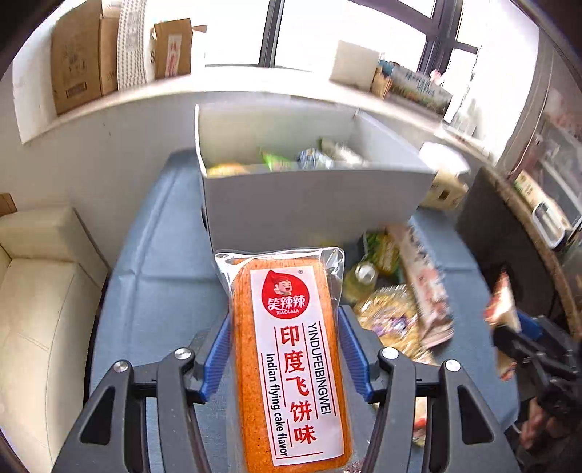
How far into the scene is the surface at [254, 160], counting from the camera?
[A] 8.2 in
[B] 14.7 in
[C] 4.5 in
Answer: [B] 14.7 in
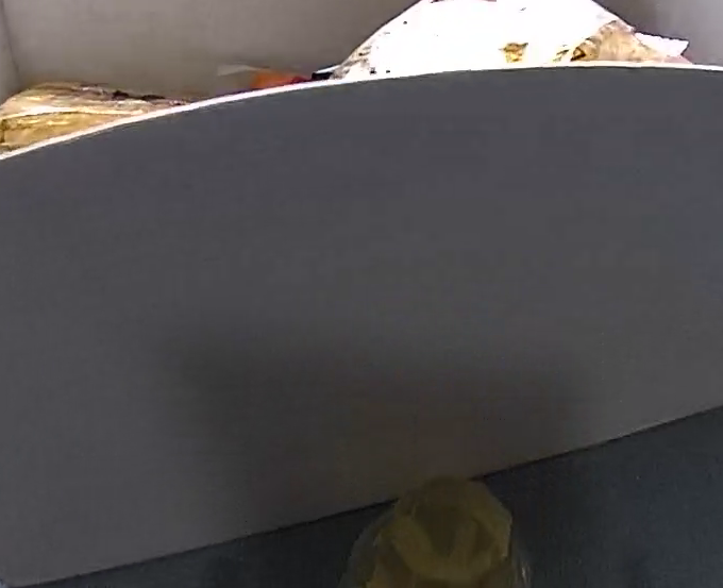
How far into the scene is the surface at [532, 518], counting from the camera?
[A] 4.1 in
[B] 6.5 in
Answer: [B] 6.5 in
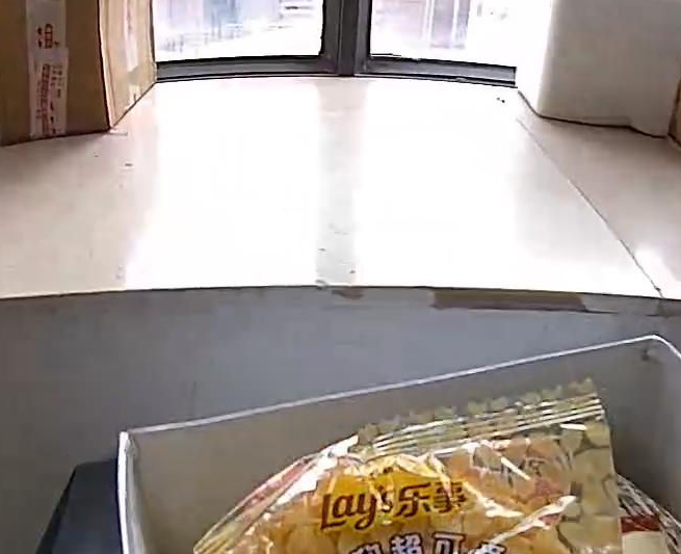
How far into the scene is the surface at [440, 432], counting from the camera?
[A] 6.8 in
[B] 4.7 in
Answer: [B] 4.7 in
